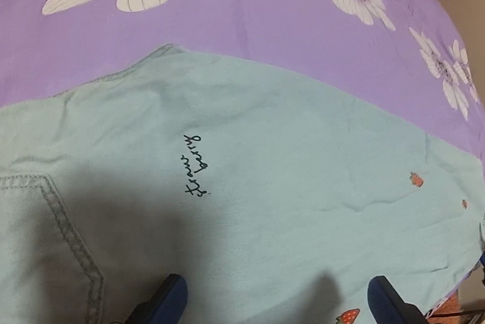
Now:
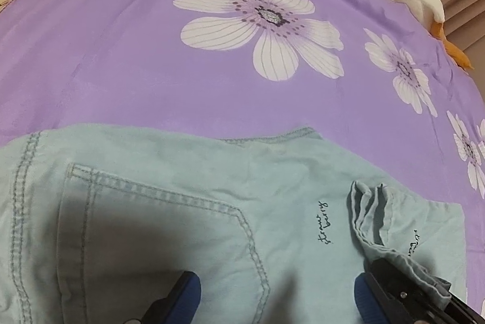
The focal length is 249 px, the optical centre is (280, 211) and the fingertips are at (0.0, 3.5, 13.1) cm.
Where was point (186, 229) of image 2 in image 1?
out of view
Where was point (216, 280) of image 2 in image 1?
[24, 277]
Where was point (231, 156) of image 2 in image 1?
[40, 113]
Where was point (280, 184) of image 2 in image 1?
[108, 127]
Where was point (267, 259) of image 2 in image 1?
[92, 236]
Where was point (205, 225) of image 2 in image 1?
[3, 210]
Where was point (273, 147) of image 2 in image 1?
[110, 83]
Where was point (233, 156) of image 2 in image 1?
[41, 112]
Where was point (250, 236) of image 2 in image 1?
[59, 209]
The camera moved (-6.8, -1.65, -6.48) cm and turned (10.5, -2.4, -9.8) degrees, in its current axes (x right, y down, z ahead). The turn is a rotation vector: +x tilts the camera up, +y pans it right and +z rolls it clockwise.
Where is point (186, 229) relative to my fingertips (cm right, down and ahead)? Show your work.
Same point in image 1: out of view, so can't triangulate
Depth by eye: about 11.5 cm
Right of the camera: about -4.6 cm
Down from the camera: about 0.9 cm
From the fingertips = (right, down, depth) - fingertips = (-4.6, 0.9, 11.5) - (0.0, 3.5, 13.1) = (-4.6, -2.6, -1.6) cm
Would closing now pinch that exact spot? no
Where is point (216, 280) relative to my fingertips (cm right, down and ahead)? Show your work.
Same point in image 1: (24, 277)
Lens distortion: too large to triangulate
Depth by eye: about 12.0 cm
Right of the camera: about -3.2 cm
Down from the camera: about 3.5 cm
From the fingertips = (right, down, depth) - fingertips = (-3.2, 3.5, 12.0) - (0.0, 3.5, 13.1) = (-3.2, 0.0, -1.1) cm
Would closing now pinch that exact spot? maybe
